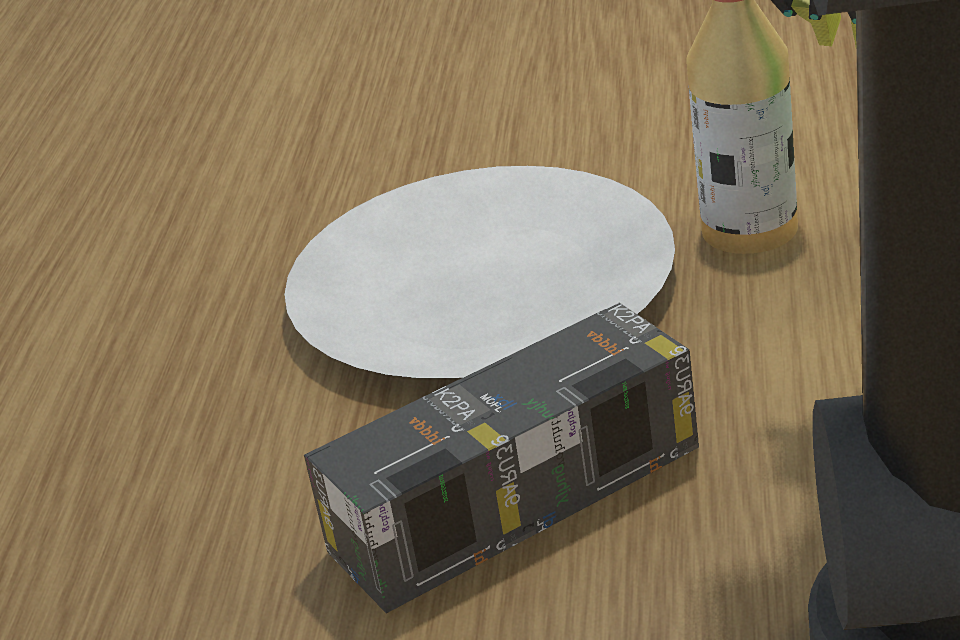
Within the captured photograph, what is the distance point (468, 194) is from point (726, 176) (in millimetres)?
206

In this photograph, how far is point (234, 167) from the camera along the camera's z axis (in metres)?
1.46

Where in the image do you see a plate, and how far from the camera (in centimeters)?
(475, 268), 128.3 centimeters

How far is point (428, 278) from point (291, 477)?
0.699 ft

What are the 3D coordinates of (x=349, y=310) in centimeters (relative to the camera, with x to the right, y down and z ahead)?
(-8.6, -0.6, 125.2)

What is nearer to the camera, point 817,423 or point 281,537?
point 817,423

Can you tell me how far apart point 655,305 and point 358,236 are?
8.91 inches

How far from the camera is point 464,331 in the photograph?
4.004 feet

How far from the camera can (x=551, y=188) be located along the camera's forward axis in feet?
4.38

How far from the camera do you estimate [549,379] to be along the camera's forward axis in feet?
3.44

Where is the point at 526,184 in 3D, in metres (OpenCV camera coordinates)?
(0.033, -0.096, 1.345)

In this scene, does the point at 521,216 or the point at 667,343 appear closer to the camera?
the point at 667,343

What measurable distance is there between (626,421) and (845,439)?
225mm

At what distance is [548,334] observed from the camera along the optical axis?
1.20 m

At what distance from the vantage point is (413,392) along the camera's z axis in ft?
3.87

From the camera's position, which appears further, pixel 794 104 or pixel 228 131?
pixel 228 131

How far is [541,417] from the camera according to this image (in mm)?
1019

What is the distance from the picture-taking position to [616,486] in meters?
1.07
